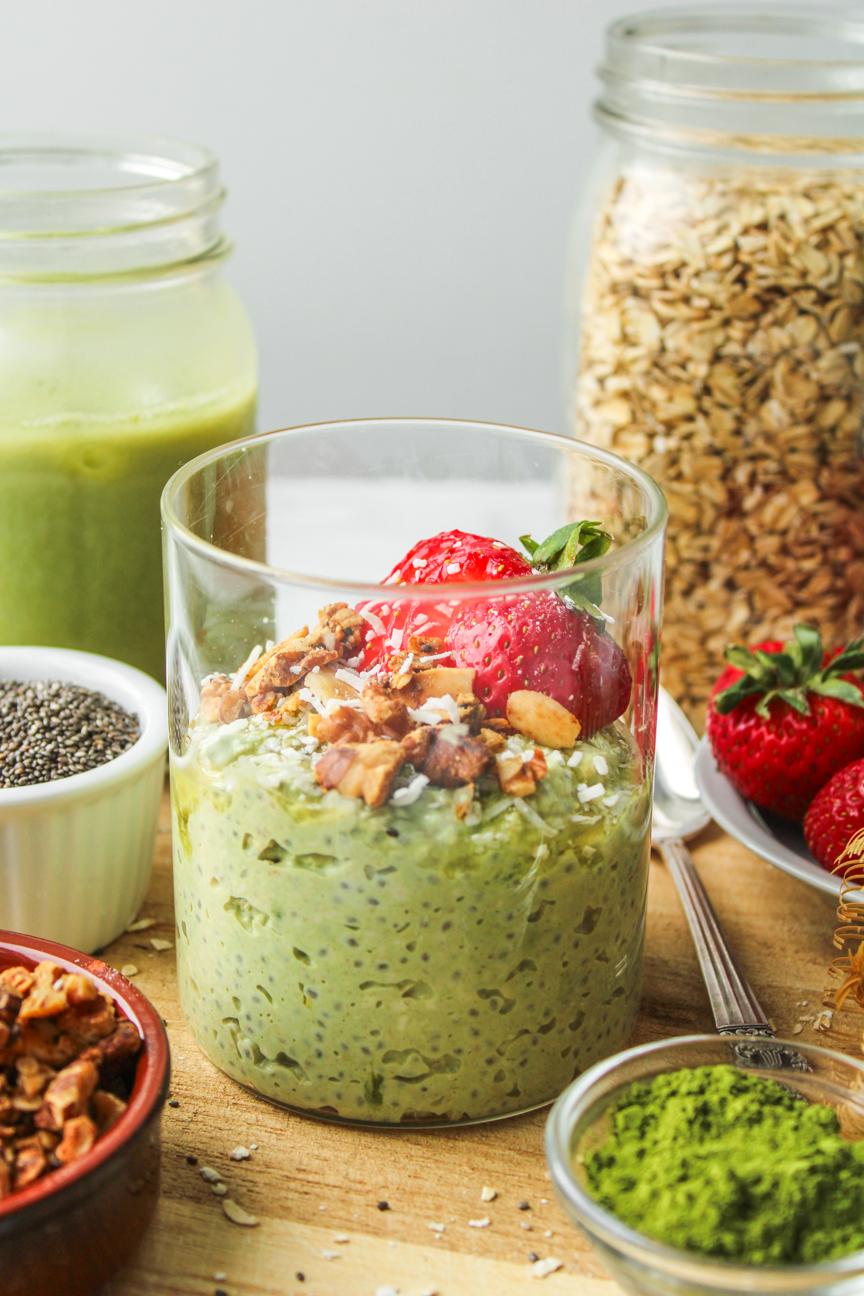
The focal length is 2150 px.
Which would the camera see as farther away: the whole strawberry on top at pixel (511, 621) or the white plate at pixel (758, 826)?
the white plate
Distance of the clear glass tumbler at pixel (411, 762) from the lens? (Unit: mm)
314mm
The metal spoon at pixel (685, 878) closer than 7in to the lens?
nope
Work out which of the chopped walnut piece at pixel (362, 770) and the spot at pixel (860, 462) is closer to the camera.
the chopped walnut piece at pixel (362, 770)
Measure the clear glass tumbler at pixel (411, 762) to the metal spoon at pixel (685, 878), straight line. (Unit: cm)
10.1cm
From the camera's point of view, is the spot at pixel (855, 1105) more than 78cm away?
nope
